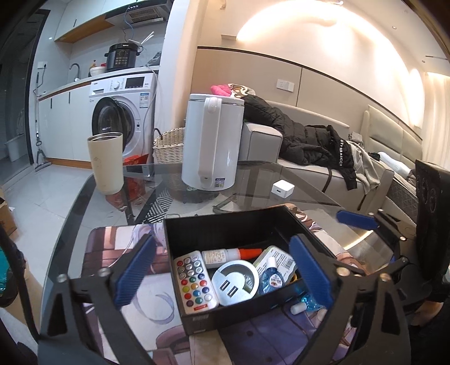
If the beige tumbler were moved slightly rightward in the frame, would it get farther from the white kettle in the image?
No.
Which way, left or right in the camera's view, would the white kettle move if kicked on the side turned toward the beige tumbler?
Right.
